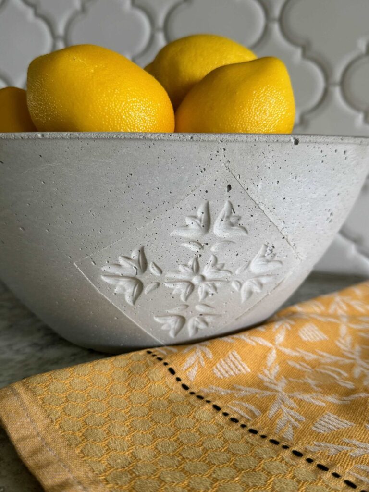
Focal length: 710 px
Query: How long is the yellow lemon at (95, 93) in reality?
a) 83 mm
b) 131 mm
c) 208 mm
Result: a
